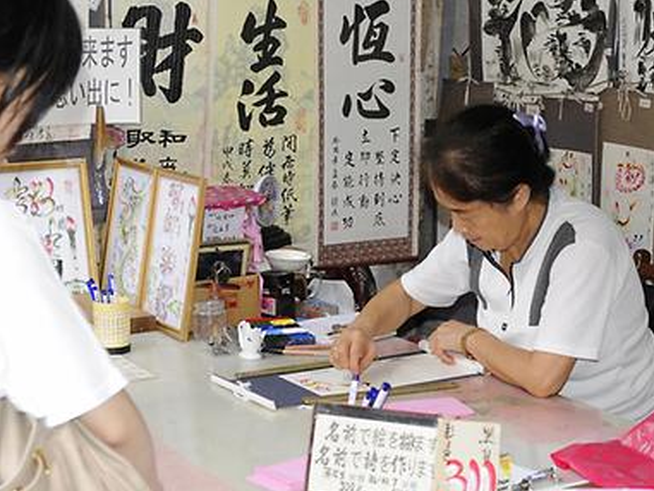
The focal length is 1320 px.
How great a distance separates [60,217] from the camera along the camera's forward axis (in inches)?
138

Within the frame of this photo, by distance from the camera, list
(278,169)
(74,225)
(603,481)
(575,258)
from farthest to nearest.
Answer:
(278,169) > (74,225) > (575,258) > (603,481)

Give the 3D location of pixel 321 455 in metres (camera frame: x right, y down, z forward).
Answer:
(-0.01, 0.33, 2.08)

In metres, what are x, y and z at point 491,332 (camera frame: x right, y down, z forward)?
(0.37, 0.19, 2.94)

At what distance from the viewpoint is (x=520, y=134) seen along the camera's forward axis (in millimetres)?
2734

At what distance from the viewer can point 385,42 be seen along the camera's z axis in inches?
170

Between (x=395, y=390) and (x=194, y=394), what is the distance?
1.37 feet

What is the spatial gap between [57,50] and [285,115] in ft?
8.86

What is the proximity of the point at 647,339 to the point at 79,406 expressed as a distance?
1.81 metres

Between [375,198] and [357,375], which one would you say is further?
[375,198]

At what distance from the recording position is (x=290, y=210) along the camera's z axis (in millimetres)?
4213

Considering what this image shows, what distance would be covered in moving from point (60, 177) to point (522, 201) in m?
1.36

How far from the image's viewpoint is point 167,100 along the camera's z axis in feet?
12.8

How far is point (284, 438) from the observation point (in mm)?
2451

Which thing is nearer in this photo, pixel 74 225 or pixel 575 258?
pixel 575 258

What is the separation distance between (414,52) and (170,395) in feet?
6.59

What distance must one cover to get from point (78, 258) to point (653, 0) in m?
1.81

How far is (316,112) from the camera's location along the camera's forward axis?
4.20 metres

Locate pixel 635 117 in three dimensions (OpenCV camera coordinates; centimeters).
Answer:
(93, -39, 394)

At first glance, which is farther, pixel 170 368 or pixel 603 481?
pixel 170 368

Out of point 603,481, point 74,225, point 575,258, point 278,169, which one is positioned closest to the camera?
point 603,481

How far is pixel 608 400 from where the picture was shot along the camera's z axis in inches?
112

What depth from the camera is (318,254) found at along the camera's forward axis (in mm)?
4305
